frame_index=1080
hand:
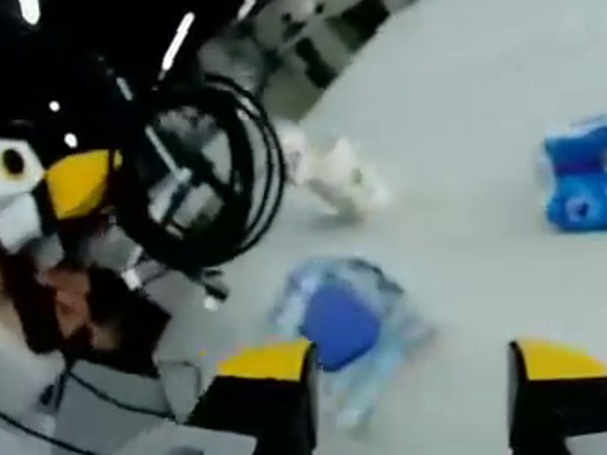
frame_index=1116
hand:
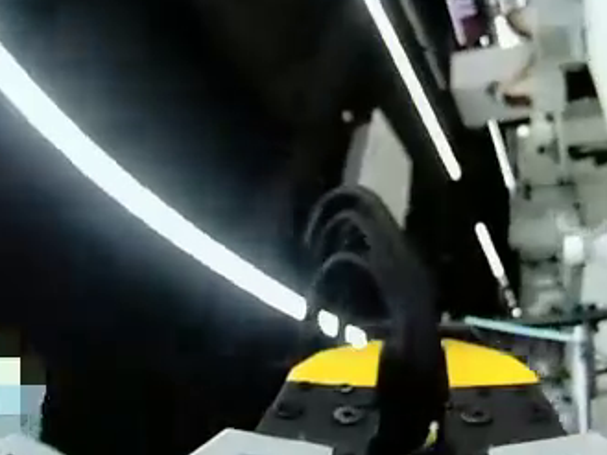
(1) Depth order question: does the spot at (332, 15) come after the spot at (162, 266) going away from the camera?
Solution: yes
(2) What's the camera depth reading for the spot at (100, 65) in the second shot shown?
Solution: I'd say 1.875 m.
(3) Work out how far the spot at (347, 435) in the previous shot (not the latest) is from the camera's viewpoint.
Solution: Around 0.256 m.
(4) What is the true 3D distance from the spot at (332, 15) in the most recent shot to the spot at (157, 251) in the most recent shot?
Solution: I get 2.682 m.
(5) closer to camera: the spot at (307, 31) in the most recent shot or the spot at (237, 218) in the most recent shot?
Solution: Should be the spot at (237, 218) in the most recent shot.
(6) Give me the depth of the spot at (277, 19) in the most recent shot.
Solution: Somewhere near 2.864 m.
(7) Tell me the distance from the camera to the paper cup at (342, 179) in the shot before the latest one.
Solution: It's about 0.396 m away.
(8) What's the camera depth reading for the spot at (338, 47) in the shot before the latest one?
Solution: The camera is 4.226 m from the spot at (338, 47) in the shot before the latest one.
